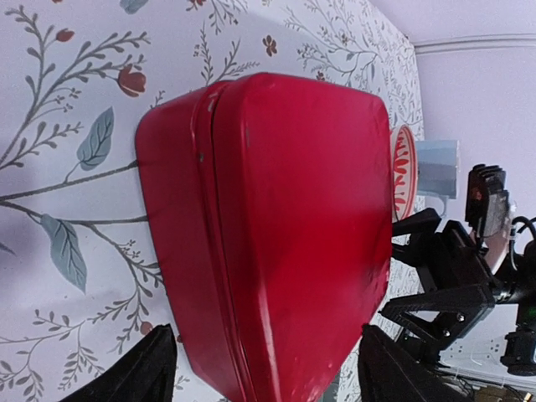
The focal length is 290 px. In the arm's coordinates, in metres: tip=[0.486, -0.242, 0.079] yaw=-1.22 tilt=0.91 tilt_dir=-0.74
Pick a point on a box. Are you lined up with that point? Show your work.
Box: at (276, 218)
Spot straight below the gripper: (224, 321)
Gap right in the picture ≈ 0.013 m
Gap up in the picture ≈ 0.043 m
Picture right, in the arm's axes = (cos(yaw), sin(yaw)) = (cos(-1.22), sin(-1.22)) = (0.344, -0.939)
Picture up, in the arm's axes = (-sin(yaw), cos(yaw)) = (0.939, 0.344)
Move = gap right × picture right + gap up × picture up = 0.013 × (0.344, -0.939) + 0.043 × (0.939, 0.344) = (0.045, 0.003) m
Goal = tip + move = (0.486, -0.242) + (0.045, 0.003) = (0.531, -0.239) m
Length of the move = √(0.045² + 0.003²) = 0.045 m
Lined up (within 0.02 m)? 0.045 ≥ 0.02, so no
